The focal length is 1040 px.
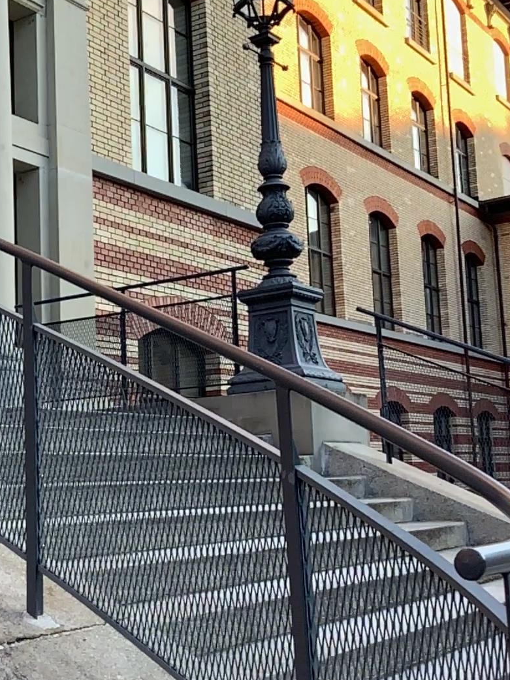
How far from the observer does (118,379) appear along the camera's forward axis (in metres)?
2.61

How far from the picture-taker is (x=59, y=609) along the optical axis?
109 inches

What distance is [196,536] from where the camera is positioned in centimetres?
238

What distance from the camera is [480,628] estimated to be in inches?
67.1

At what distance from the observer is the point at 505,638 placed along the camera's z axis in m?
1.30

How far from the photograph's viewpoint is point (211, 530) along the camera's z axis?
2348 mm

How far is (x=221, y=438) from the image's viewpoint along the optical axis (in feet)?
7.69

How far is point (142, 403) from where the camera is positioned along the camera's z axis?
2536 mm
